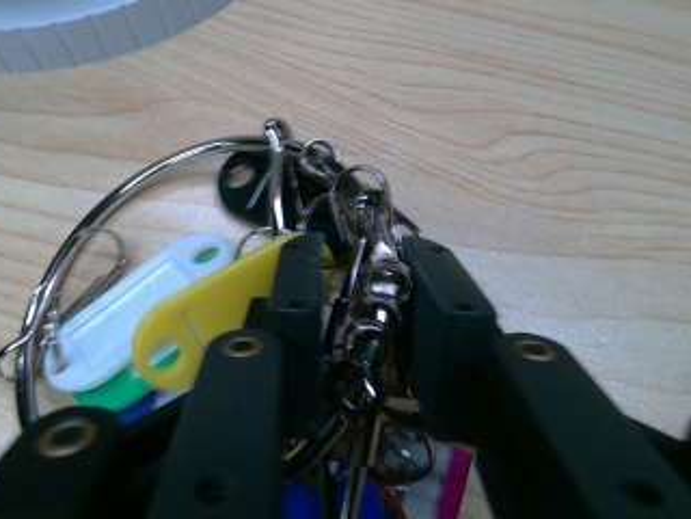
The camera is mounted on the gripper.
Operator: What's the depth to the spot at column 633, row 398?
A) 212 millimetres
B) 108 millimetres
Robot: B)
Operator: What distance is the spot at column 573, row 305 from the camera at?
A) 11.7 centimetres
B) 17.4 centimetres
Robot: A)
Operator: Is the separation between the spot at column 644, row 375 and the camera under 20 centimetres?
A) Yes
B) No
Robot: A)
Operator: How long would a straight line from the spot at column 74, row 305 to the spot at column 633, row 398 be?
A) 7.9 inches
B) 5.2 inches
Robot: B)
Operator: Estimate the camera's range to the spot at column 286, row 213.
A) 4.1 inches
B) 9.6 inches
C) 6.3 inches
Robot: A)
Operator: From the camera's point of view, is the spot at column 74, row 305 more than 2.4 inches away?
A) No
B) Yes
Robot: B)
